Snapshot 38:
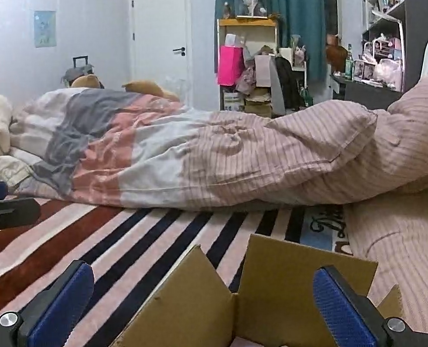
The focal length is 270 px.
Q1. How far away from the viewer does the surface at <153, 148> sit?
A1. Approx. 635 mm.

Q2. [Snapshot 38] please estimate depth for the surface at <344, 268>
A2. Approx. 213 mm.

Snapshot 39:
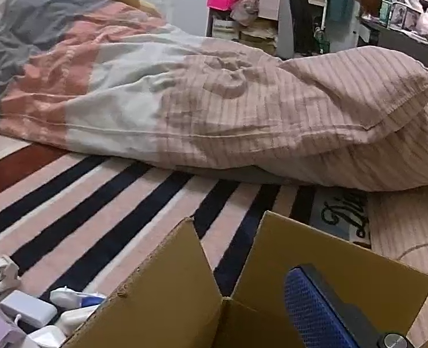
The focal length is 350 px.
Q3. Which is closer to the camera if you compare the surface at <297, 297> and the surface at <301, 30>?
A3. The surface at <297, 297>.

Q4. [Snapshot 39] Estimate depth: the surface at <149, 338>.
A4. Approx. 169 mm.

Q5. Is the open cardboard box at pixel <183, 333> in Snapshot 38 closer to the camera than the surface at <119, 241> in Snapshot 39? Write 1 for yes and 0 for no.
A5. 1

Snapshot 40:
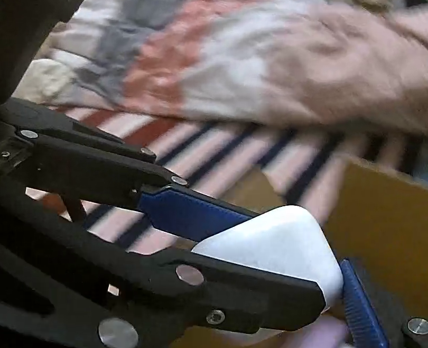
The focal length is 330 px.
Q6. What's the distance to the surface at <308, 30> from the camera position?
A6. Approx. 516 mm.

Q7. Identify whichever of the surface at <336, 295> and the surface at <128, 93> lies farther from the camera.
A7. The surface at <128, 93>.

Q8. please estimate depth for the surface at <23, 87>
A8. Approx. 698 mm.

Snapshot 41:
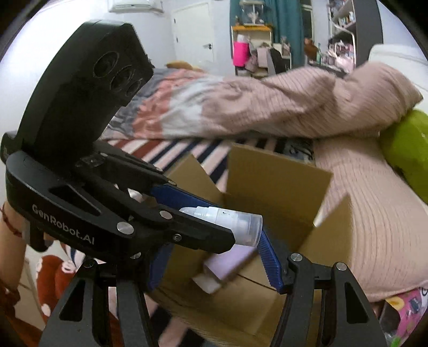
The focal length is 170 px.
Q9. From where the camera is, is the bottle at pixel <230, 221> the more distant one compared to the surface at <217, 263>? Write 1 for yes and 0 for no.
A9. 0

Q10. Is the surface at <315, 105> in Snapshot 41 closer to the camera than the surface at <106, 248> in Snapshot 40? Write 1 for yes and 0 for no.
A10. 0

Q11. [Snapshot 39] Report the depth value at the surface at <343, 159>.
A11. Approx. 509 mm.

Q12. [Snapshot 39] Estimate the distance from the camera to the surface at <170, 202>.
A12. Approx. 507 mm.

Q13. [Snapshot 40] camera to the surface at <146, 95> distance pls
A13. Approx. 629 mm.

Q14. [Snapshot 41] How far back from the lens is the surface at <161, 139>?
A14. Approx. 583 mm.

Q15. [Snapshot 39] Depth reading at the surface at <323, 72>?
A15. Approx. 513 mm.

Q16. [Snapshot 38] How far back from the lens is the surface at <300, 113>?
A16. Approx. 587 mm.

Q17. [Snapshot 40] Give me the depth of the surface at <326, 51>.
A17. Approx. 463 mm.

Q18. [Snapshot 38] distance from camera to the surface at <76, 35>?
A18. Approx. 2433 mm.

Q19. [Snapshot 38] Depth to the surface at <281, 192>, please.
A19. Approx. 554 mm.

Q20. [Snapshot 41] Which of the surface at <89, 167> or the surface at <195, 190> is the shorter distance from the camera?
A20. The surface at <89, 167>.

